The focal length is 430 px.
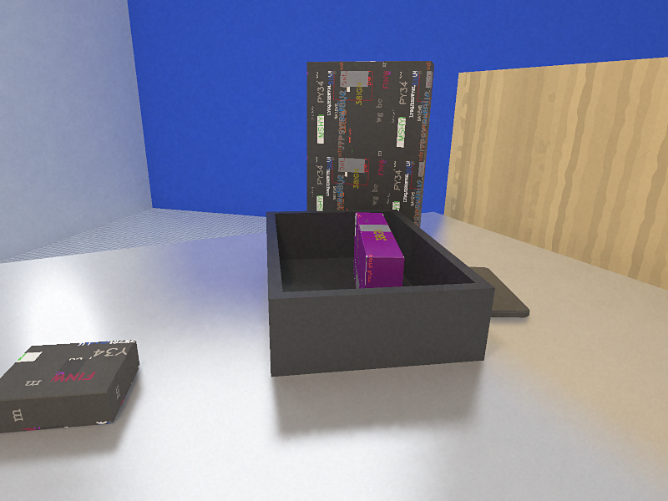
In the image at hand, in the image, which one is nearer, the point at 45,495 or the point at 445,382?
the point at 45,495

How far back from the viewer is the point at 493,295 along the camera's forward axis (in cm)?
38.1

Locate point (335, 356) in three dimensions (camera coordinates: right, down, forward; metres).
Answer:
(0.001, 0.093, 0.376)

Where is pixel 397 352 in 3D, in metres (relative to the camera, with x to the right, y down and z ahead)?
(0.057, 0.093, 0.385)

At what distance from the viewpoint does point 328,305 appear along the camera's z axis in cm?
35.9

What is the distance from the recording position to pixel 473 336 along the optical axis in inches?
15.44

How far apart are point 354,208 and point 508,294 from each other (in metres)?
0.284

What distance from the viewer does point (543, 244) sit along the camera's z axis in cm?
77.6

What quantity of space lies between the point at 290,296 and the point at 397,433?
0.440 feet

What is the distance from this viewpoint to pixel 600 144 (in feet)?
2.173

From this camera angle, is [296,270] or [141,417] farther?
[296,270]

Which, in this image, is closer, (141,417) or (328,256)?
(141,417)

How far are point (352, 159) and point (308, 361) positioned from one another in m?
0.396

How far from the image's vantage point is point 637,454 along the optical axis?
0.973ft

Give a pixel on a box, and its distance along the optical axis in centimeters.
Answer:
(367, 134), 66.3 centimeters

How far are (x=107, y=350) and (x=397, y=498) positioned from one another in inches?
10.12

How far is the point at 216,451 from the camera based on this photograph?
29.2 centimetres

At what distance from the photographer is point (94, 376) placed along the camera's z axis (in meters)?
0.323
